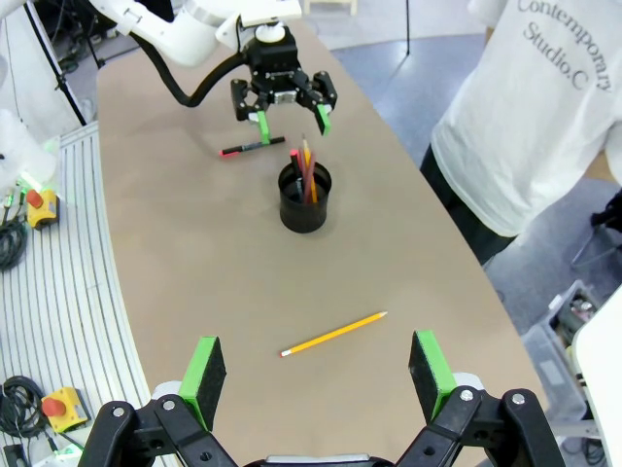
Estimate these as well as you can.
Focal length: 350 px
The photo places the point at (465, 43) at a depth of 2.50 m.
Of the point at (176, 27) and the point at (550, 404), nearest the camera position is the point at (176, 27).
Seen from the camera, the point at (306, 207) lies at a depth of 0.53 m.
The front-to-back separation from the point at (549, 381) back to the point at (448, 76) is 0.92 m.
The scene depth at the point at (171, 103) is 0.73 m.
